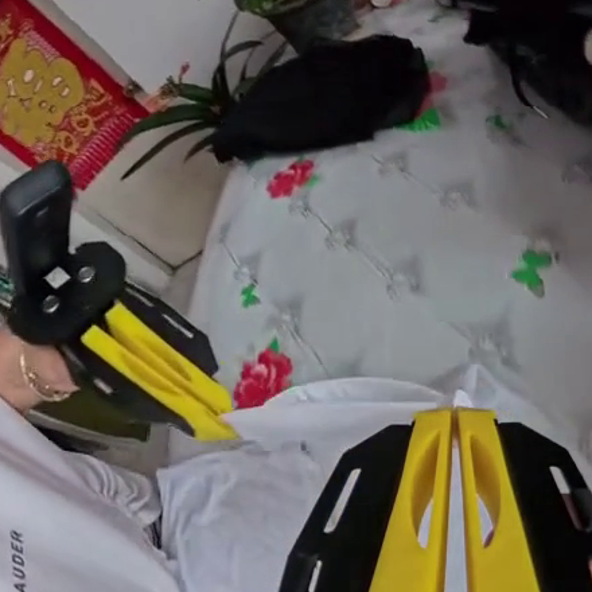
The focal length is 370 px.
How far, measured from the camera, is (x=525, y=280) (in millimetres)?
259

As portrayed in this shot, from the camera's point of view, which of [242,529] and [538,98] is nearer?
[242,529]

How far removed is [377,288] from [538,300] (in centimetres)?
14.0

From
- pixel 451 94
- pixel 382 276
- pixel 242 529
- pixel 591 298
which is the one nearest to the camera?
pixel 591 298

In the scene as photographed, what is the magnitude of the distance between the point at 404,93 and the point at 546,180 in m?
0.25

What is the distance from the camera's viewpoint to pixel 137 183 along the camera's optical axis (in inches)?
67.16

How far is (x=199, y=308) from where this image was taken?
47.9 centimetres

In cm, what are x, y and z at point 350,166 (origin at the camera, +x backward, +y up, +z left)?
(-46.2, 15.8, -5.7)

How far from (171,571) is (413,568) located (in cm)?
34.5

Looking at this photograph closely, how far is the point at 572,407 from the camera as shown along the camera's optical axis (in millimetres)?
190

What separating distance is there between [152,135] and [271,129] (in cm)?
120.7

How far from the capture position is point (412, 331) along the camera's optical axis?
291mm

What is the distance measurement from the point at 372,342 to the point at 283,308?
11.4cm

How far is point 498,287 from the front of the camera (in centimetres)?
26.9

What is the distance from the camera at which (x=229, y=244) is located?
0.51 meters

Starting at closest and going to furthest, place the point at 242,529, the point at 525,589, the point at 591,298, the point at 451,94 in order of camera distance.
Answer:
the point at 525,589
the point at 591,298
the point at 242,529
the point at 451,94

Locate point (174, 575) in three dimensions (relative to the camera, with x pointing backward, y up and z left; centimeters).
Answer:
(-29.6, -24.2, 13.8)

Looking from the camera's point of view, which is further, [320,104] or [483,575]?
[320,104]

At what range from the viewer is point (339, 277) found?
36.8 centimetres

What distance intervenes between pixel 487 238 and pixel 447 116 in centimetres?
21.2

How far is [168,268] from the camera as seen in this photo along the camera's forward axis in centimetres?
215.6

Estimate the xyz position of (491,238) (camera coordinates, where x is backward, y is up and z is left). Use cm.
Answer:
(-29.7, 5.7, -16.0)

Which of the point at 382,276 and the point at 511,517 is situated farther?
the point at 382,276
